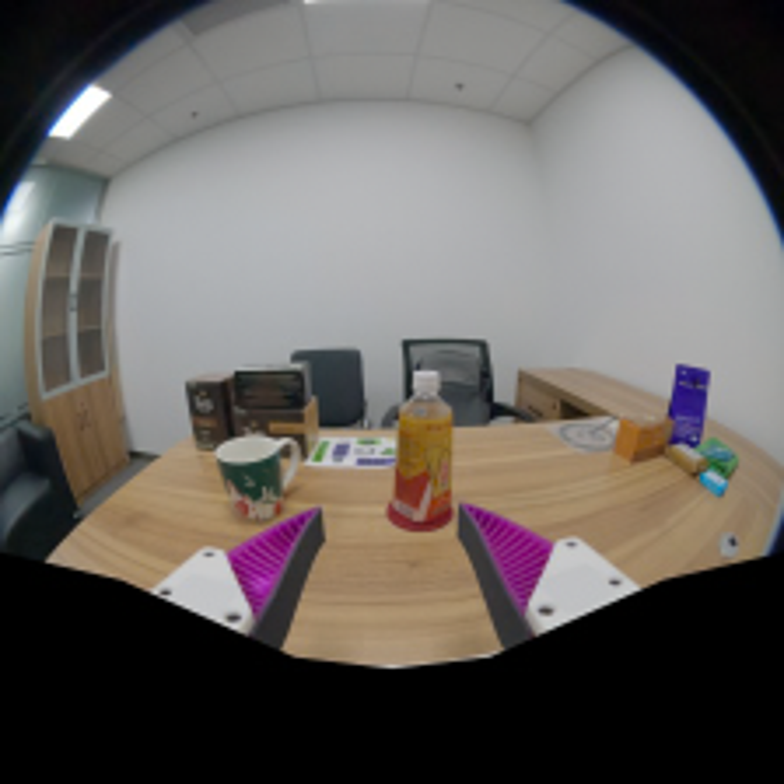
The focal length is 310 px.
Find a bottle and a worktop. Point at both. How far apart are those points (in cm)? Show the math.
Bottle: at (425, 456), depth ~ 32.6 cm
Worktop: at (159, 526), depth ~ 28.6 cm
Offset across the image ~ 37.1 cm
Depth offset = 32.6 - 28.6 = 4.0 cm
Distance = sqrt(offset across the image**2 + depth offset**2) = sqrt(37.1**2 + 4.0**2) = 37.3 cm
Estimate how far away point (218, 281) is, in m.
1.47
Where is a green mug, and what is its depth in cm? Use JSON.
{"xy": [253, 474], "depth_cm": 32.2}
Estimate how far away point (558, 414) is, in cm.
106.6
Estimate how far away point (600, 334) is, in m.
1.31
